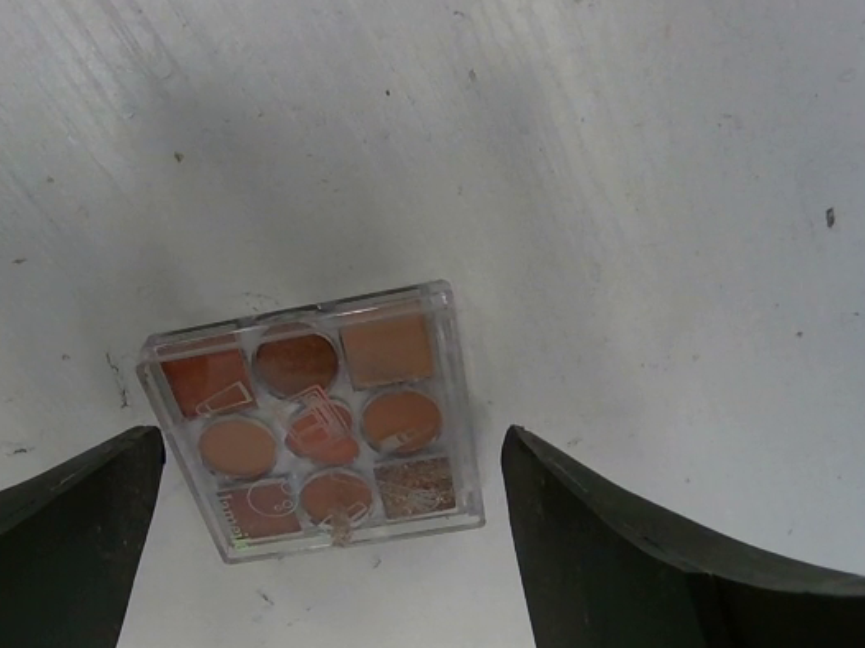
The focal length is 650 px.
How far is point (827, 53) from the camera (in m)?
0.117
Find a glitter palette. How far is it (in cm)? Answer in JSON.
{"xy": [314, 420], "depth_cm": 15.6}
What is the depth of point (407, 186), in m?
0.130
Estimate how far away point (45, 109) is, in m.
0.121
